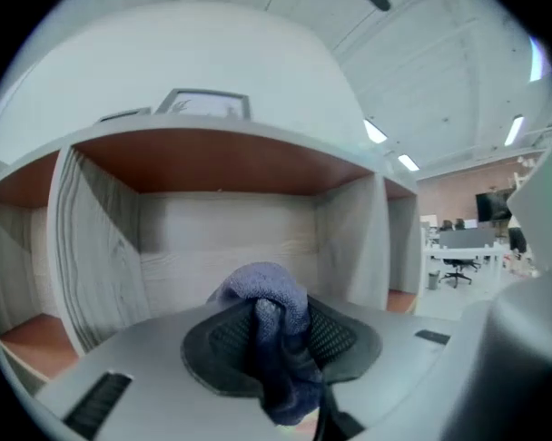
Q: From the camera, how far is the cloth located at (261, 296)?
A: ~8.5 cm
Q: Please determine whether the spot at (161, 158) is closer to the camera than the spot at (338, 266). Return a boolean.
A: true
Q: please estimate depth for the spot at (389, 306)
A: ~23.2 cm
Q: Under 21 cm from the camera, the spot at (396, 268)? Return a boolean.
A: false
